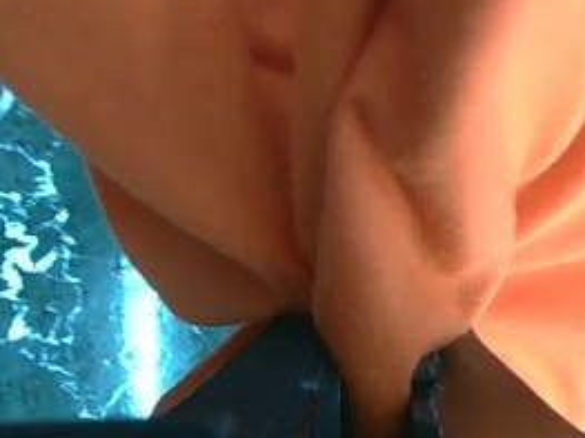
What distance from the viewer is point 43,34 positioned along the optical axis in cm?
11.4

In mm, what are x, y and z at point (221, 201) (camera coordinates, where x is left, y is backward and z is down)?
(9, -111, -2)

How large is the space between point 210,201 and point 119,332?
19.3 cm

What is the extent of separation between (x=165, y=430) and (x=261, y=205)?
0.066 metres

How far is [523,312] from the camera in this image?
15.7 centimetres

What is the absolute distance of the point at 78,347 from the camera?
0.288 meters

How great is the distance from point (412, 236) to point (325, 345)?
17mm

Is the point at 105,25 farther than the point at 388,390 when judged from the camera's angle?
Yes

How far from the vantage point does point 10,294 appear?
0.845 feet

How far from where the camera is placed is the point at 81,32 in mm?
112

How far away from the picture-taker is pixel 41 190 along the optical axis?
0.246 m

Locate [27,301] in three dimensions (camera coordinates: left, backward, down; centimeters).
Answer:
(7.6, -26.3, 2.3)

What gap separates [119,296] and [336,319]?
0.204 meters

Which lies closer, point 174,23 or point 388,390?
point 388,390

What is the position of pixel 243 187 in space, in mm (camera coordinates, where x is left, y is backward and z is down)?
(6, -110, -4)

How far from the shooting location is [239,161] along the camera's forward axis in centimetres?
11.1

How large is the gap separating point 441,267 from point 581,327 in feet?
0.258

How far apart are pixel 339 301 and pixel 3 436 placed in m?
0.057

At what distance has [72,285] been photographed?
0.891ft

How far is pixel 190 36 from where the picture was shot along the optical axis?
0.368 feet
